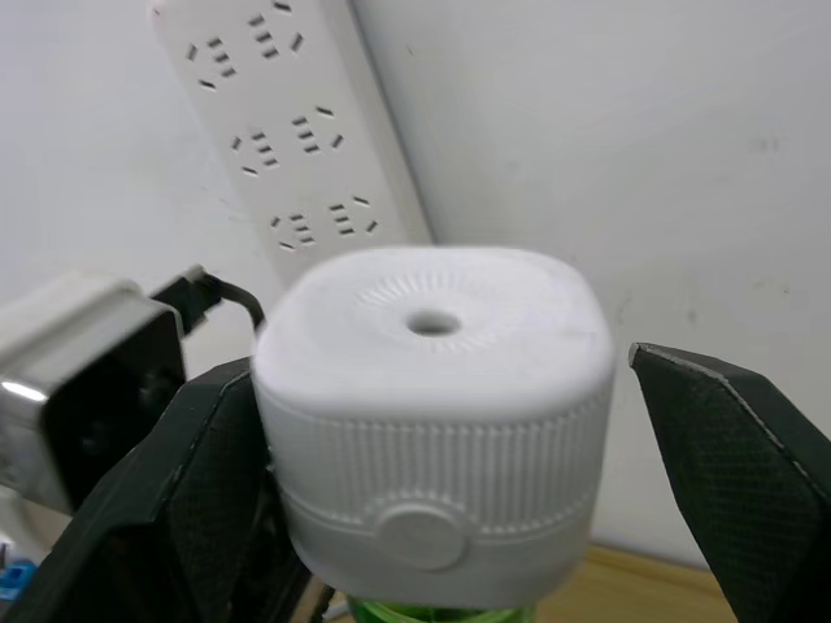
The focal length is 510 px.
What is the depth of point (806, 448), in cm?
6.2
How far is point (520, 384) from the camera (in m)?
0.07
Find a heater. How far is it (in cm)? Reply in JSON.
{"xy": [435, 390], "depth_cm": 6.6}
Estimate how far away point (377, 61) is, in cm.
21.6
